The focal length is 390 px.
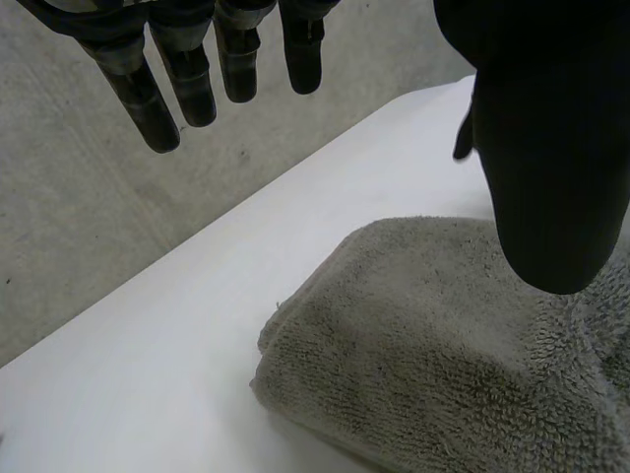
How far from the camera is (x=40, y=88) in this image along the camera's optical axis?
0.55m

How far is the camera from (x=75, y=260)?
604mm

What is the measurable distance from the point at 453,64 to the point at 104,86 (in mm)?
865

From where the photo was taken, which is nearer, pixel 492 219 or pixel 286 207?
pixel 492 219

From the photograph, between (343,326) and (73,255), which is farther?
(73,255)

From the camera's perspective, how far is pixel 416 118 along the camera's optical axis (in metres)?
0.70

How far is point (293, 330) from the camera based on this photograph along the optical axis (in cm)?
25.3

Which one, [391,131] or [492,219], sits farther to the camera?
[391,131]

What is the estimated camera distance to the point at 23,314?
57.5 cm

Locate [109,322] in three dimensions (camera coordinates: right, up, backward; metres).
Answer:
(-0.280, -0.113, -0.522)

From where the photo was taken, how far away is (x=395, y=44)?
91.6 cm

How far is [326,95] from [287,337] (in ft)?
2.25

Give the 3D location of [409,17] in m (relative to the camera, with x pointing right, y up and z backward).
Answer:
(0.228, 0.540, -0.930)

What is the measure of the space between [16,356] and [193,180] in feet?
1.25

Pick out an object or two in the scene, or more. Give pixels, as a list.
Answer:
- grey towel [432,356]

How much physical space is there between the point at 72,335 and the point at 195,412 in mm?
361

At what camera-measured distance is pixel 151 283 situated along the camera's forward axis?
583 mm

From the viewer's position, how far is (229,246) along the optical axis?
56.1cm
